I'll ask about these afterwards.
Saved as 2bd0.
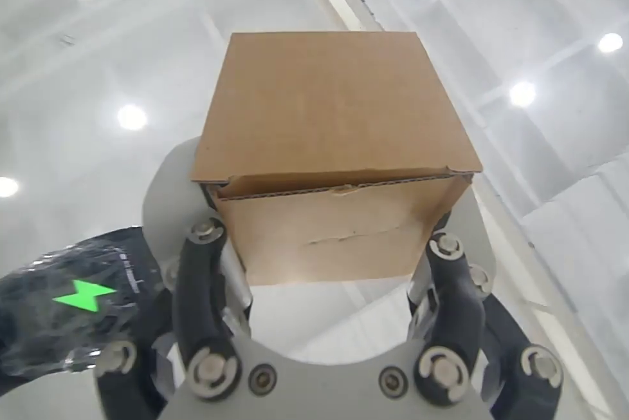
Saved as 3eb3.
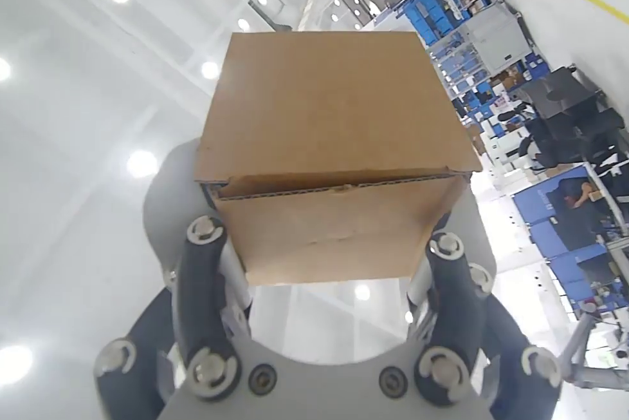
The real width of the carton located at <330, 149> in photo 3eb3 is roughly 8.2 centimeters.
